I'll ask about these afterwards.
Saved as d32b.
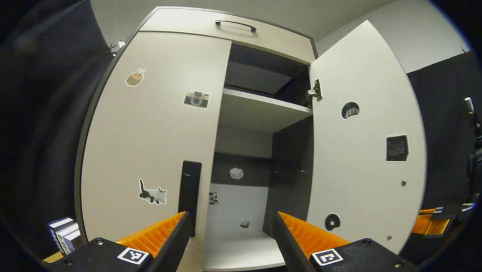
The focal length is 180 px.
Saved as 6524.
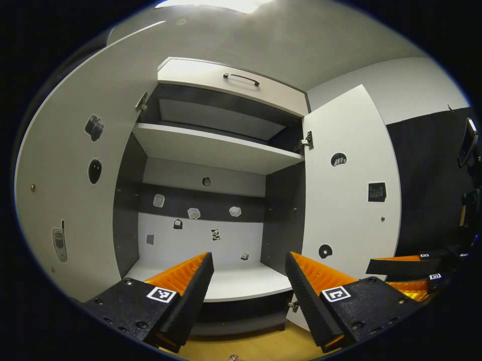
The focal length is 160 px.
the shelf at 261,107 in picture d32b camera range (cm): 41.9
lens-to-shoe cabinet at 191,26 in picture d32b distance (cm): 35.6
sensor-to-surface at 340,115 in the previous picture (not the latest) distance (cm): 30.1
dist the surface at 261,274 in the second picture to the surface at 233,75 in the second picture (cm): 74.5
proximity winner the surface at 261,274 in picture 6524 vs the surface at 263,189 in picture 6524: surface at 261,274 in picture 6524
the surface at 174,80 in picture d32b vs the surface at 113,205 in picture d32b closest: surface at 113,205 in picture d32b
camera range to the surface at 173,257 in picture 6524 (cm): 50.6
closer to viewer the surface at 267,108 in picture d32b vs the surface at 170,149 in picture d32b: surface at 170,149 in picture d32b
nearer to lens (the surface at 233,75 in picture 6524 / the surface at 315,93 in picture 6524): surface at 233,75 in picture 6524
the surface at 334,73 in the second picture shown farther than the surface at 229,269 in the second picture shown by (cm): 84.0
